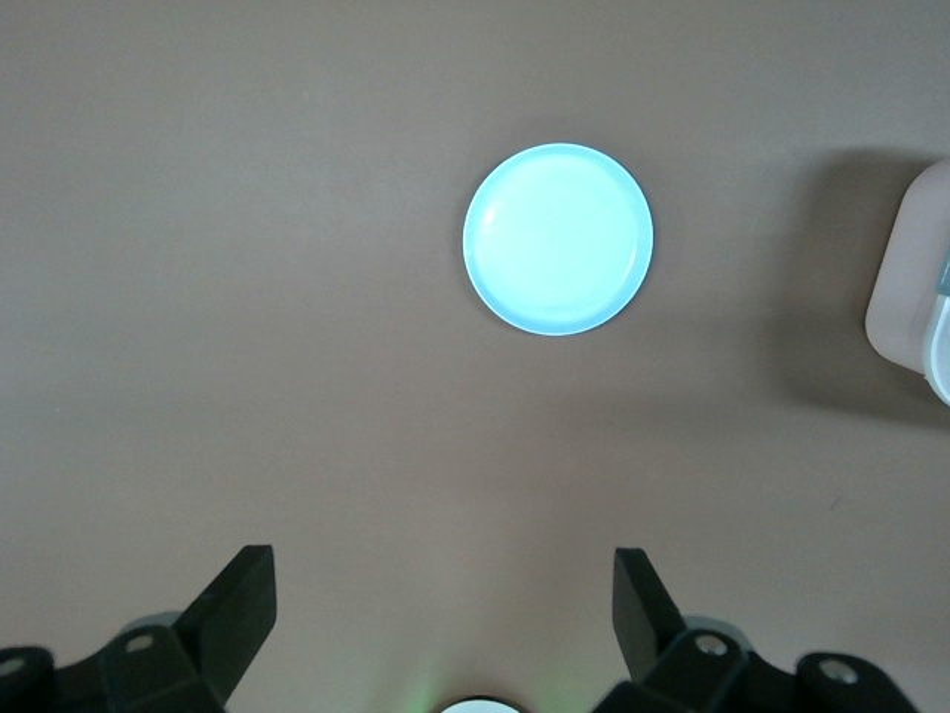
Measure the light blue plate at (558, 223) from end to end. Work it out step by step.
Real size ≈ 18.5 cm
Endpoints: (558, 144), (558, 334)
Size in pixels = 334 - 144 = 190 px
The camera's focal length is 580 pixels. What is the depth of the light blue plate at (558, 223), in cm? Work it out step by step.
Distance = focal length · real size / size in pixels = 580 · 18.5 / 190 = 56.5 cm
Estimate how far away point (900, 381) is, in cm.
58.5
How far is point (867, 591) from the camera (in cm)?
63.2
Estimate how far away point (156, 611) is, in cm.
71.2
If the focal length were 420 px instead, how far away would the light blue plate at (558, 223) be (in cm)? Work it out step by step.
Distance = focal length · real size / size in pixels = 420 · 18.5 / 190 = 40.9 cm
